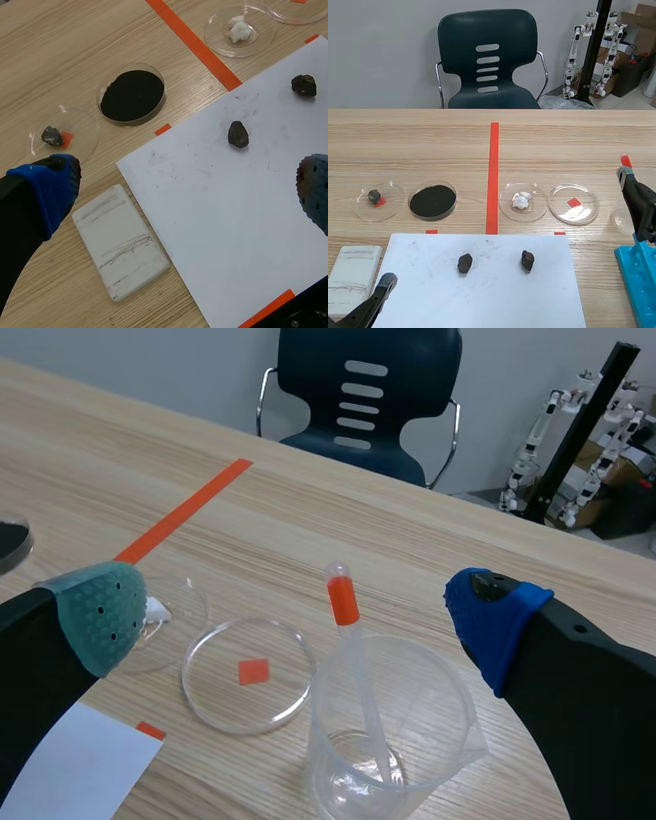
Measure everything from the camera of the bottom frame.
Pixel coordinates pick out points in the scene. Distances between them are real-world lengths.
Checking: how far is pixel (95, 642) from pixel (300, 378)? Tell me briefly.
The distance is about 1090 millimeters.
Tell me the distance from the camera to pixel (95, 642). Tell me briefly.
It's 93 millimeters away.
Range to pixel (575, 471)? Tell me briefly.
Approximately 1812 millimeters.
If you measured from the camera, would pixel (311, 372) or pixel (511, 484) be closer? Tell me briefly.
Pixel (311, 372) is the nearer one.
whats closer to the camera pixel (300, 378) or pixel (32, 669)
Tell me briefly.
I'd say pixel (32, 669).
